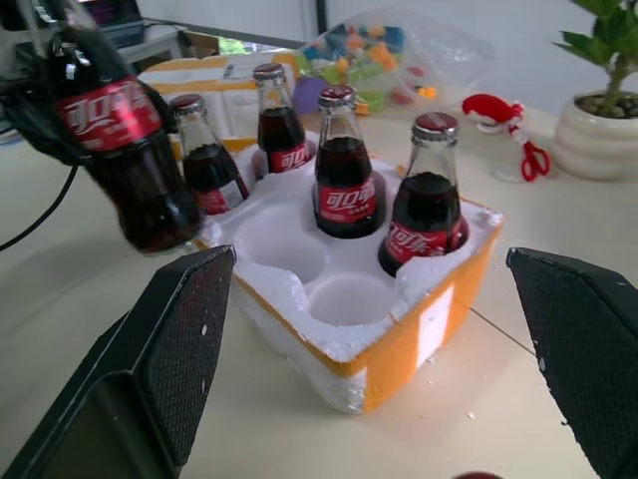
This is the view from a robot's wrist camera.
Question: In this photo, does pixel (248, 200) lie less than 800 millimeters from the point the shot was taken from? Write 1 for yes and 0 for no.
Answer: 1

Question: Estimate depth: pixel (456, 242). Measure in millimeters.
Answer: approximately 269 millimeters

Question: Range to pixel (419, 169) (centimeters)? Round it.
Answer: approximately 25 centimeters

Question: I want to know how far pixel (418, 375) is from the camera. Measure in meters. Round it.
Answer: approximately 0.31 meters

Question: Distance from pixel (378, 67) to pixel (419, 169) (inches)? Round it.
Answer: approximately 18 inches

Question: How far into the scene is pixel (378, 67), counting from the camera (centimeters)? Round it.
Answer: approximately 64 centimeters

